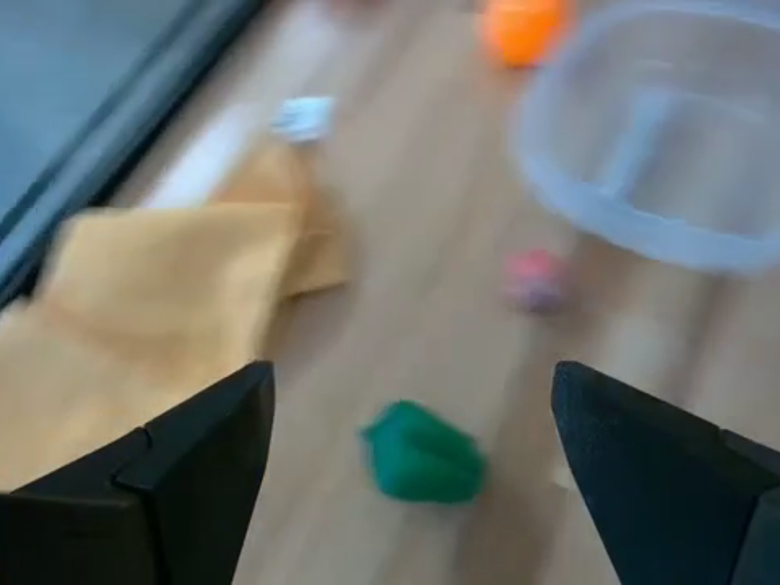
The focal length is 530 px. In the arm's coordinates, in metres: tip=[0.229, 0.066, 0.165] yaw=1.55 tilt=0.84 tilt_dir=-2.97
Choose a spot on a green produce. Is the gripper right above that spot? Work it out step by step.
Green produce: pixel (423, 452)
Spot straight below the gripper: (470, 485)
Offset right in the image ~ -0.019 m
Offset up in the image ~ 0.014 m
Image right, in the arm's axes = (cos(yaw), sin(yaw)) = (cos(1.55), sin(1.55)) = (0.021, 1.000)
Image up, in the arm's axes = (-sin(yaw), cos(yaw)) = (-1.000, 0.021)
Move = offset right * image right + offset up * image up = -0.019 * (0.021, 1.000) + 0.014 * (-1.000, 0.021) = (-0.014, -0.019) m
New position = tip + move = (0.229, 0.066) + (-0.014, -0.019) = (0.215, 0.047) m
Distance to move = sqrt((-0.014)**2 + (-0.019)**2) = 0.024 m
Lined up (within 0.02 m)? 0.024 >= 0.02, so no
